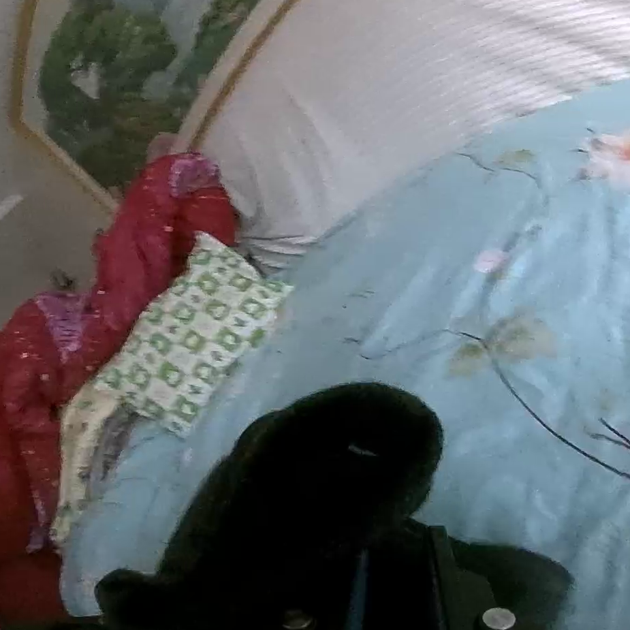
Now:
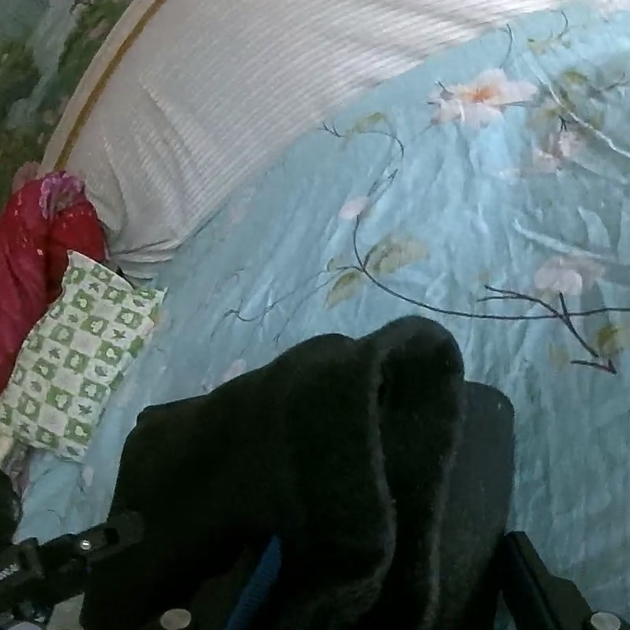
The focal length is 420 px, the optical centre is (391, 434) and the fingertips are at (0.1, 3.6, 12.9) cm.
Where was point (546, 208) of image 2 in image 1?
out of view
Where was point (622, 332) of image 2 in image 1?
out of view
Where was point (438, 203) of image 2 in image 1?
[575, 285]
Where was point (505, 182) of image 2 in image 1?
out of view
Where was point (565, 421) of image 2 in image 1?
out of view
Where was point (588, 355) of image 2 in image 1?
out of view
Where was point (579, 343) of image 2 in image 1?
out of view
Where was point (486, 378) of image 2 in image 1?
[577, 530]
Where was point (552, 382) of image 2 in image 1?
out of view
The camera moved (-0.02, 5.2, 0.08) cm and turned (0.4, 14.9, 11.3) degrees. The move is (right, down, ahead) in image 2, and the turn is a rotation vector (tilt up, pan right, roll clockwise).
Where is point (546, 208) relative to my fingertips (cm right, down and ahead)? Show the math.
Same point in image 1: out of view, so can't triangulate
Estimated depth ≈ 19.4 cm
Right of the camera ≈ 8.5 cm
Down from the camera ≈ -12.4 cm
From the fingertips = (right, down, depth) - fingertips = (8.5, -12.4, 19.4) - (0.1, 3.6, 12.9) = (8.4, -16.0, 6.5) cm
If I closed now, would that point be between the fingertips? no
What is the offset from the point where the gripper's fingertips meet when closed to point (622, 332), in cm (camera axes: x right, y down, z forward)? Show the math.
Same point in image 1: out of view, so can't triangulate
Estimated depth ≈ 12.8 cm
Right of the camera ≈ 8.1 cm
Down from the camera ≈ -3.6 cm
From the fingertips = (right, down, depth) - fingertips = (8.1, -3.6, 12.8) - (0.1, 3.6, 12.9) = (8.0, -7.2, -0.1) cm
If I closed now, would that point be between the fingertips? no
